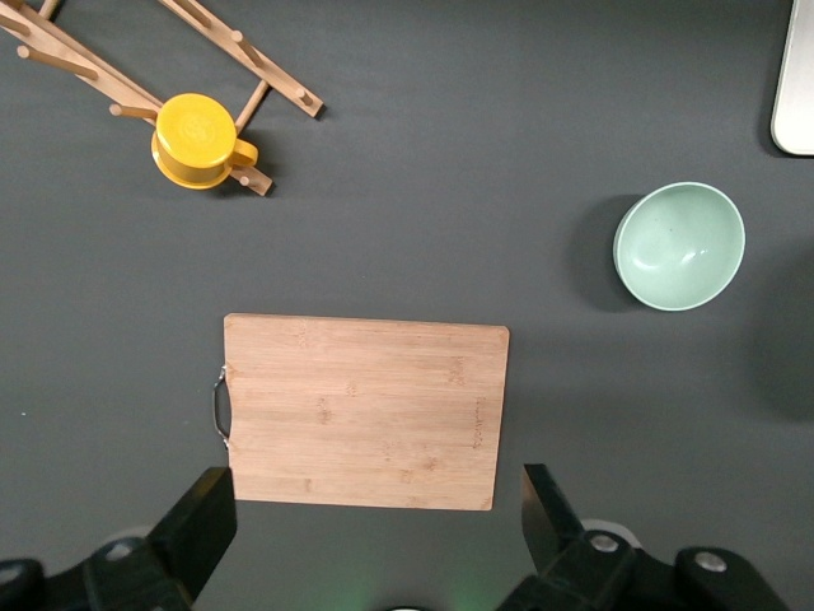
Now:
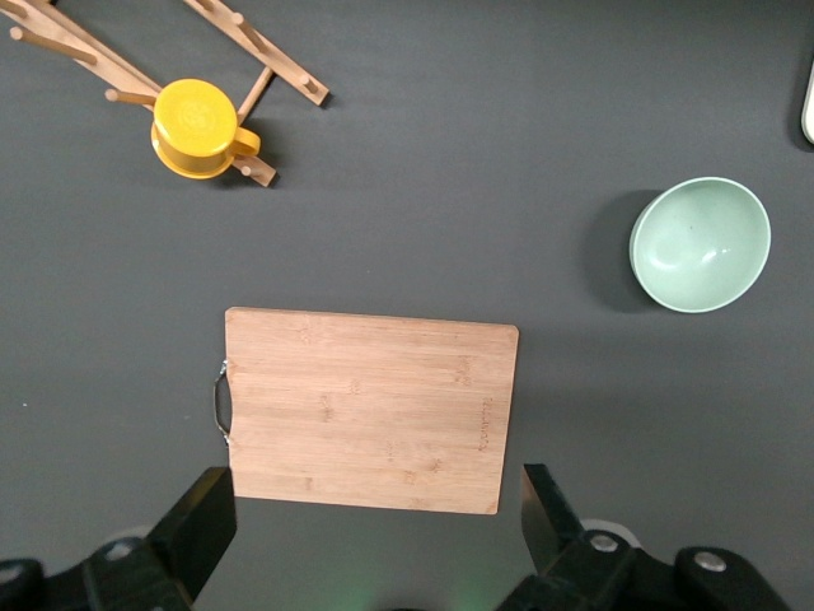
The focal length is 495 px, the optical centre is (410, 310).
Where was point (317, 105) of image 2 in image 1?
[312, 116]
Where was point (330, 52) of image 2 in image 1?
[323, 66]
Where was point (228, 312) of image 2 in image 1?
[226, 318]
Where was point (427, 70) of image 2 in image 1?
[418, 83]
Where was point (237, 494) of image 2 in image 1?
[237, 497]
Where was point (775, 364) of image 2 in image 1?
[753, 359]
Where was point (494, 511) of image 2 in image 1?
[488, 507]
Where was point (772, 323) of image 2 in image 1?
[750, 320]
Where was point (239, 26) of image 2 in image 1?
[238, 43]
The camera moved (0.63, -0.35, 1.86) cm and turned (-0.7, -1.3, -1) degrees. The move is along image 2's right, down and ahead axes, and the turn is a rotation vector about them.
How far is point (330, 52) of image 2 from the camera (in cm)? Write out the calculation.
Match in image 1: (323, 66)
Lens distortion: small
Corrected for the turn = (323, 66) rotated by (0.7, 1.3, 1) degrees = (338, 58)
Disparity in x = 338 - 330 = 8 px, too small to triangulate
Estimated depth: about 50.2 cm
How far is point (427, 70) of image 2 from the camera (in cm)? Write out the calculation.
Match in image 1: (418, 83)
Lens distortion: small
Corrected for the turn = (418, 83) rotated by (0.7, 1.3, 1) degrees = (433, 76)
Disparity in x = 433 - 427 = 6 px, too small to triangulate
Estimated depth: about 50.3 cm
